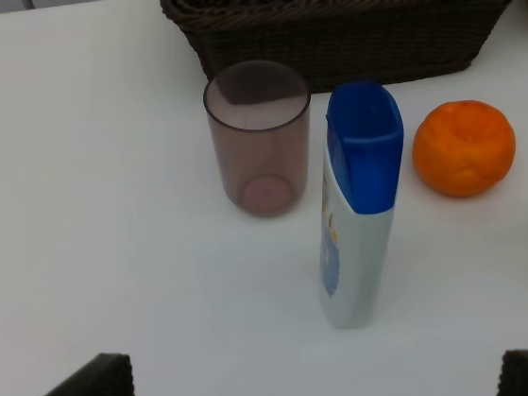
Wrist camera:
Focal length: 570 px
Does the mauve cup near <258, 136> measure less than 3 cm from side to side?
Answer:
no
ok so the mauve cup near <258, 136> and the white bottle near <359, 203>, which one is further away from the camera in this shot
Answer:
the mauve cup
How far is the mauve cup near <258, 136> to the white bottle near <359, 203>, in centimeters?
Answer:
11.0 cm
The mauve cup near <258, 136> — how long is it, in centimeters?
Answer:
11.2 cm
